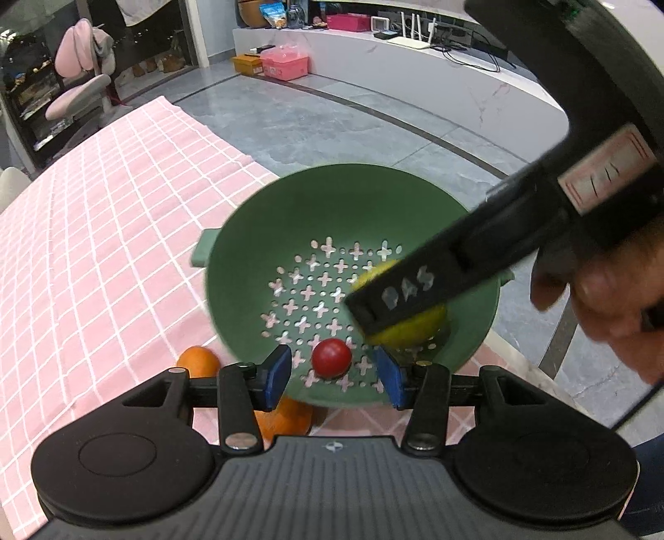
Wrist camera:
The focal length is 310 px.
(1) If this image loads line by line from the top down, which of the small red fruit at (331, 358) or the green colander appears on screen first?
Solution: The green colander.
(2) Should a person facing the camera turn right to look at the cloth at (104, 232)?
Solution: Yes.
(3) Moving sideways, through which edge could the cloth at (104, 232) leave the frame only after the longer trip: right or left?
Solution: Right.
